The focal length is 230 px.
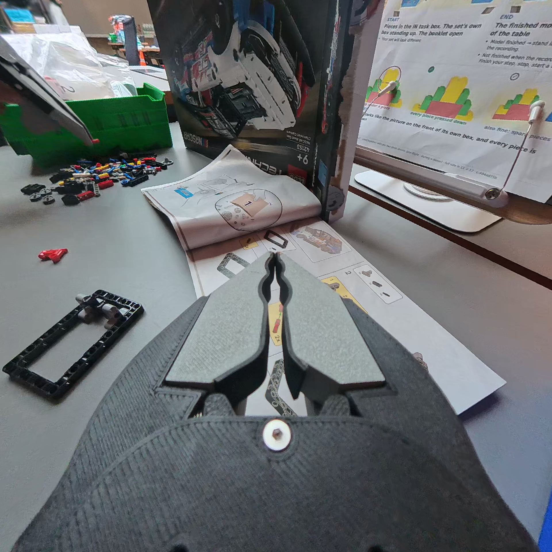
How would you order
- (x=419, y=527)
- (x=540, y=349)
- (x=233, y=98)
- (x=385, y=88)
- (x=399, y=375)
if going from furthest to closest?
(x=233, y=98), (x=385, y=88), (x=540, y=349), (x=399, y=375), (x=419, y=527)

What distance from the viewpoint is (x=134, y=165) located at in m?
0.46

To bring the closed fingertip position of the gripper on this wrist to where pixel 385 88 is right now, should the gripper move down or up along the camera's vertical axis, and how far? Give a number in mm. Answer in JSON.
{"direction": "up", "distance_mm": 238}

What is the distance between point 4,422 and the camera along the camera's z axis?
15.9 centimetres

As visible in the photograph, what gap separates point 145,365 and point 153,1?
0.61 metres

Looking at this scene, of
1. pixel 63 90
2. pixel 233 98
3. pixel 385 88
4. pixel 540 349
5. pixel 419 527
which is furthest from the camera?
pixel 63 90

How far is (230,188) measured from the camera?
0.35 metres

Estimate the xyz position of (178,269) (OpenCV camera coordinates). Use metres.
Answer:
(-0.111, -0.007, 0.266)

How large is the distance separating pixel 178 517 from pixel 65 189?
519mm

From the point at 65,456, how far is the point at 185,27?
0.56 metres

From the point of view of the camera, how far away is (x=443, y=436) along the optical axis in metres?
0.05

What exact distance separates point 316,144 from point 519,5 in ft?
0.75

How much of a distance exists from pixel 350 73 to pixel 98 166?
487mm

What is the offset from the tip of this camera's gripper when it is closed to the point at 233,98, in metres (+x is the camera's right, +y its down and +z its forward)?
(-0.071, -0.279, 0.230)

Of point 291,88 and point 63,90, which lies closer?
point 291,88

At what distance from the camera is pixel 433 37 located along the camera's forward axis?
28.3 centimetres

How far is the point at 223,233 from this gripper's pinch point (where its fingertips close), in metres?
0.14

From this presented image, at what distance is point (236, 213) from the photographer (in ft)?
0.91

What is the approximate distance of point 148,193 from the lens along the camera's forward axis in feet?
1.21

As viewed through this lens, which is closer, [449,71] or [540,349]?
[540,349]

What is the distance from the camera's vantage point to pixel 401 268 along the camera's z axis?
0.889 ft

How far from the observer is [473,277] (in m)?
0.26

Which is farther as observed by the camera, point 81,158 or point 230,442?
point 81,158

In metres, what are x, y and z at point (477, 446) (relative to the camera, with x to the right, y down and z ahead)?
(0.131, 0.111, 0.151)

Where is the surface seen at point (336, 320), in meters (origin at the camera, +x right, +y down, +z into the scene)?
(0.022, 0.016, 0.085)

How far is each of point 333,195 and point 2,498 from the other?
1.200 feet

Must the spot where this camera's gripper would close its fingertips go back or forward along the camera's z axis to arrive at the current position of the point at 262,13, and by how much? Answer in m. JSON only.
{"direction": "forward", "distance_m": 0.124}
